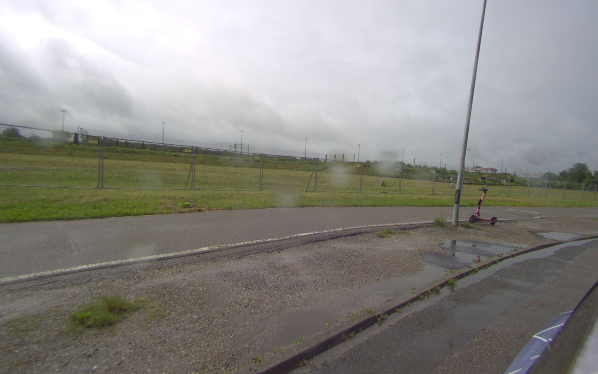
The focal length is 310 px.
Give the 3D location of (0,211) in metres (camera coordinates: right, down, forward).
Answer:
(-5.74, 0.52, 6.02)

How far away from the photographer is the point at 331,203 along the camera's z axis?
11.4 meters

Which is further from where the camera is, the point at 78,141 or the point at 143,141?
the point at 143,141

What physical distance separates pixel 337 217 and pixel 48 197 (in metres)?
7.55

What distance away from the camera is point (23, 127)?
980cm

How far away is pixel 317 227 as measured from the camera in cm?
715

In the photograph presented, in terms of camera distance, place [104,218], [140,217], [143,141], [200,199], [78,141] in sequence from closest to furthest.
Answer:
[104,218] < [140,217] < [200,199] < [78,141] < [143,141]

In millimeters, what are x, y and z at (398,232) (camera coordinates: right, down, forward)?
(2661, 1199, 7923)

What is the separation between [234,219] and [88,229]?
285 cm

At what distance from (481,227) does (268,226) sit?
6885 mm

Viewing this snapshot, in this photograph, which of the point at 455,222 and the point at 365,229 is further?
the point at 455,222

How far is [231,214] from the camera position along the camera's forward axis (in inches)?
305

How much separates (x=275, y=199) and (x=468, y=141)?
645 cm

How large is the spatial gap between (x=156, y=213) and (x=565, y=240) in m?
10.9

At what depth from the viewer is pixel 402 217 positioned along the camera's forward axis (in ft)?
32.5

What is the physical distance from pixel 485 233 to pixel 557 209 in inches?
506

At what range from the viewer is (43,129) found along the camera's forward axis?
10122mm

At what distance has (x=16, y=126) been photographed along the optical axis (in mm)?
9728

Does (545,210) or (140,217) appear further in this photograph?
(545,210)

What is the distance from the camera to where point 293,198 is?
11.9 metres

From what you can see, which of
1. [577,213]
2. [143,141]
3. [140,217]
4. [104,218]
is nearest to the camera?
[104,218]

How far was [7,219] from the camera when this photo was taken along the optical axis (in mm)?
5542

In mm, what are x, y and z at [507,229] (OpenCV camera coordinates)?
(6667, 1379, 9682)
